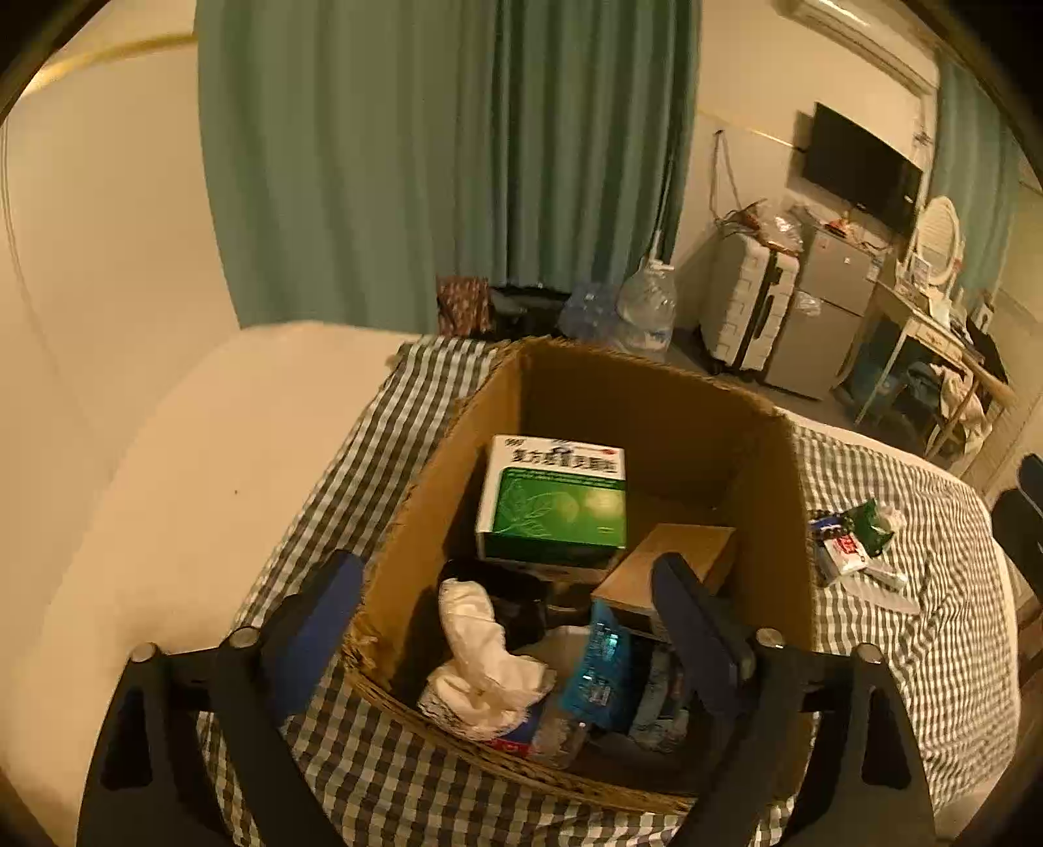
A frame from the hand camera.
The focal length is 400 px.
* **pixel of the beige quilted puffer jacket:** no beige quilted puffer jacket in view
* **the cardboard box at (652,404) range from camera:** 30.0 cm
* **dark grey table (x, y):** not in this picture
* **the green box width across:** 9.2 cm
